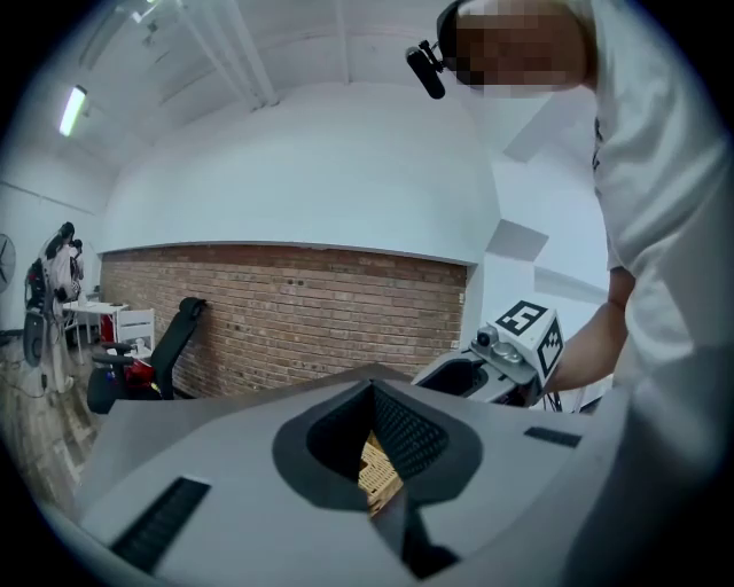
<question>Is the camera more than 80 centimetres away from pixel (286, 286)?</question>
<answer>Yes</answer>
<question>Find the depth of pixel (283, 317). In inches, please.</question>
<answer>I'd estimate 40.1 inches.</answer>
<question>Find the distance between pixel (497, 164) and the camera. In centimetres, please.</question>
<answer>Roughly 70.0 centimetres from the viewpoint.</answer>
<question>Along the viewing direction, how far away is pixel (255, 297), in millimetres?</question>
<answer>1019 millimetres from the camera.</answer>
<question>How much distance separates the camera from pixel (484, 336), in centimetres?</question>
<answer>Somewhere near 19.6 centimetres.</answer>
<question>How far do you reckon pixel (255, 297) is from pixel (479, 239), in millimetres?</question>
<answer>Just about 1432 millimetres.</answer>
